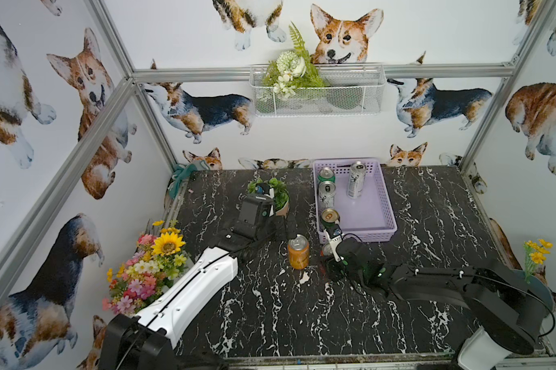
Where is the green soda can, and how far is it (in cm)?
(326, 173), 107.4 cm
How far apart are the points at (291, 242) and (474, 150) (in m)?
0.818
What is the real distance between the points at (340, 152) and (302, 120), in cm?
21.5
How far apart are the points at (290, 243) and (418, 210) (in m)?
0.510
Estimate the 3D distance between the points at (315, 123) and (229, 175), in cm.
41.0
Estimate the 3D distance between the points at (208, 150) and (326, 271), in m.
0.706
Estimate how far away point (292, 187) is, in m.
1.188
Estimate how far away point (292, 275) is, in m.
0.943
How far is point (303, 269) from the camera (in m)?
0.959
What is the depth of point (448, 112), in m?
1.095
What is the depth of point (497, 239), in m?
1.085
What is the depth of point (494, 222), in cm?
110.9
